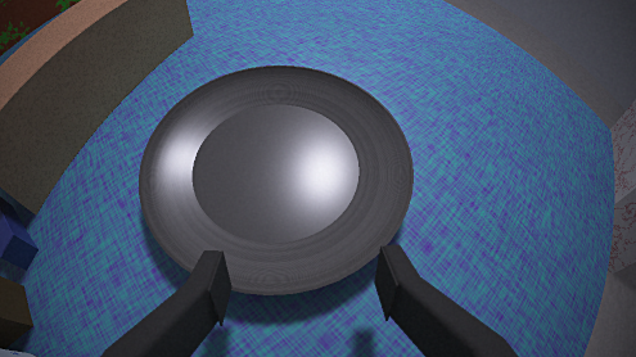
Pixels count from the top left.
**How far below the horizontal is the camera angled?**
57 degrees

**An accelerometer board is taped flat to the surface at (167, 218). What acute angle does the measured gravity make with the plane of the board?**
61 degrees

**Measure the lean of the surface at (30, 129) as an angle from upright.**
0 degrees

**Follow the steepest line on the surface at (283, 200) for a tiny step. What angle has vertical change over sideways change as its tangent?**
0 degrees

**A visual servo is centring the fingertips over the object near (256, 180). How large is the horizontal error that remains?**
8 centimetres

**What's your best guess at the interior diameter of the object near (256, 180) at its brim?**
17 centimetres

